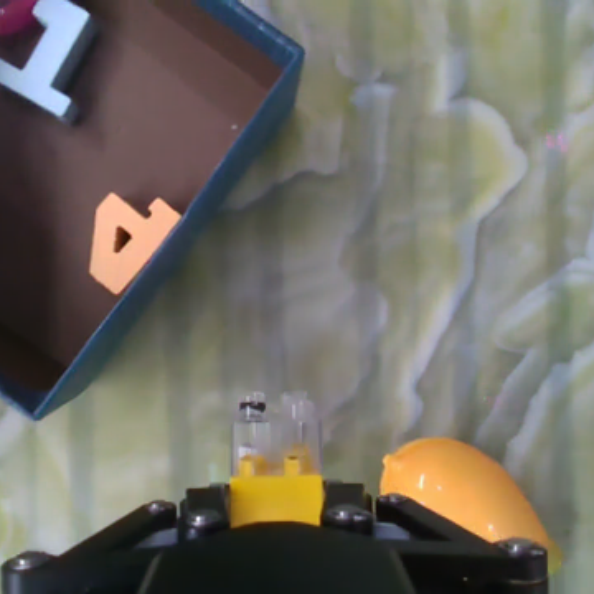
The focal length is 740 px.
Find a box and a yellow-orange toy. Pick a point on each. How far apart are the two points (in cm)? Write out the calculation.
Box: pixel (182, 89), depth ≈ 30.3 cm
Yellow-orange toy: pixel (439, 471), depth ≈ 27.8 cm
Difference in the image plane ≈ 17.9 cm
Depth difference = 30.3 - 27.8 = 2.5 cm
Straight-line distance = sqrt(difference in the image plane^2 + depth difference^2) = sqrt(17.9^2 + 2.5^2) = 18.1 cm
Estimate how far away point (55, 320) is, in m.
0.302
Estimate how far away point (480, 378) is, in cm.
31.1
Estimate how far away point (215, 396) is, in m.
0.307
